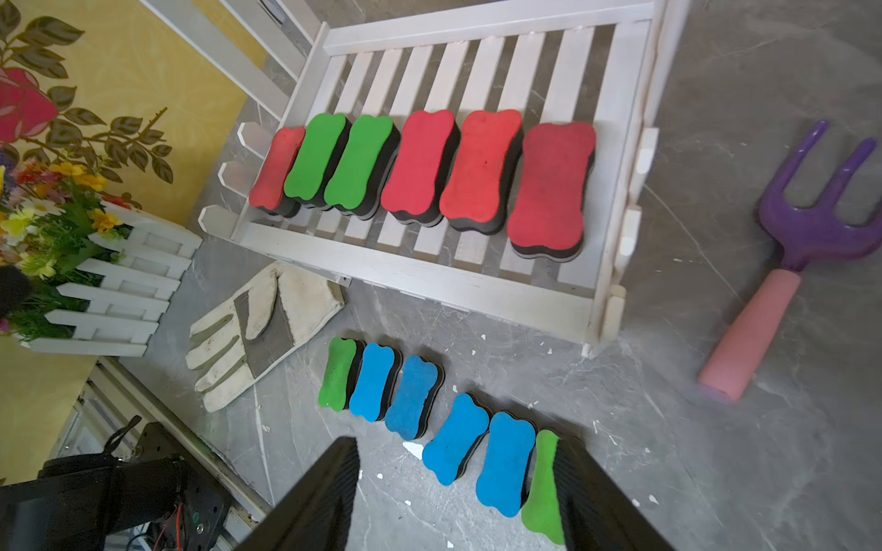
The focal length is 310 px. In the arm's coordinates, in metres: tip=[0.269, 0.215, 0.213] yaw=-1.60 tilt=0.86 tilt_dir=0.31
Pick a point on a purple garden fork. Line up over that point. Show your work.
Purple garden fork: pixel (811, 225)
Going straight down, the gripper lands at: (534, 414)
Offset right in the image ~ 0.219 m
Offset up in the image ~ 0.132 m
Image right, in the arm's axes = (cos(yaw), sin(yaw)) = (cos(-1.60), sin(-1.60)) = (-0.029, -1.000)
Image up, in the arm's axes = (-sin(yaw), cos(yaw)) = (1.000, -0.029)
Move = offset right * image right + offset up * image up = 0.219 * (-0.029, -1.000) + 0.132 * (1.000, -0.029) = (0.126, -0.223) m
Goal = tip + move = (0.269, 0.215) + (0.126, -0.223) = (0.395, -0.008) m
Length of the move = sqrt(0.126**2 + (-0.223)**2) = 0.256 m
Lined up already (within 0.02 m)? 0.256 >= 0.02, so no
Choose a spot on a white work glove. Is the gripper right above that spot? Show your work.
White work glove: pixel (258, 334)
Going straight down, the gripper lands at: (534, 414)
Offset right in the image ~ -0.349 m
Offset up in the image ~ 0.080 m
Image right, in the arm's axes = (cos(yaw), sin(yaw)) = (cos(-1.60), sin(-1.60)) = (-0.029, -1.000)
Image up, in the arm's axes = (-sin(yaw), cos(yaw)) = (1.000, -0.029)
Move = offset right * image right + offset up * image up = -0.349 * (-0.029, -1.000) + 0.080 * (1.000, -0.029) = (0.090, 0.347) m
Goal = tip + move = (0.269, 0.215) + (0.090, 0.347) = (0.359, 0.562) m
Length of the move = sqrt(0.090**2 + 0.347**2) = 0.358 m
Lined up (within 0.02 m)? 0.358 >= 0.02, so no
